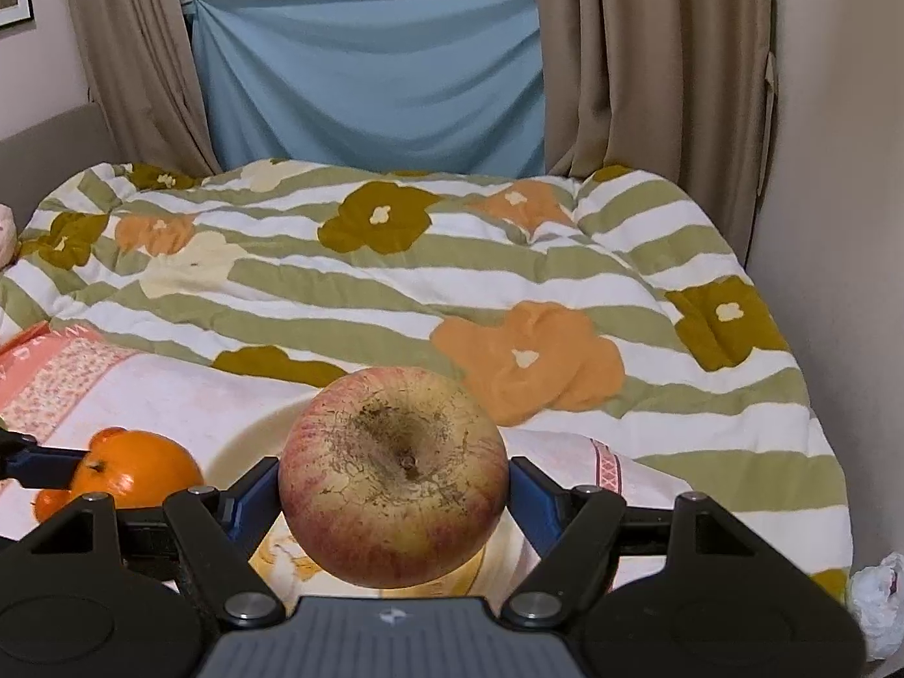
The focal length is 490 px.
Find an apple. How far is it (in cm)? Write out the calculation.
Location: (392, 464)
Edge pixels: (278, 477), (508, 477)
Size in pixels = 508 - 278 = 230 px
Physical size ≈ 6.0 cm
Distance from the camera = focal length * physical size / size in pixels = 490 * 6.0 / 230 = 12.8 cm
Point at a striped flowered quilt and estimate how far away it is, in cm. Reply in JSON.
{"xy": [595, 308], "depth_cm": 69.3}
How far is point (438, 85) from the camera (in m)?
1.285
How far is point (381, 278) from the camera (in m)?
0.841
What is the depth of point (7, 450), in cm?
14.9
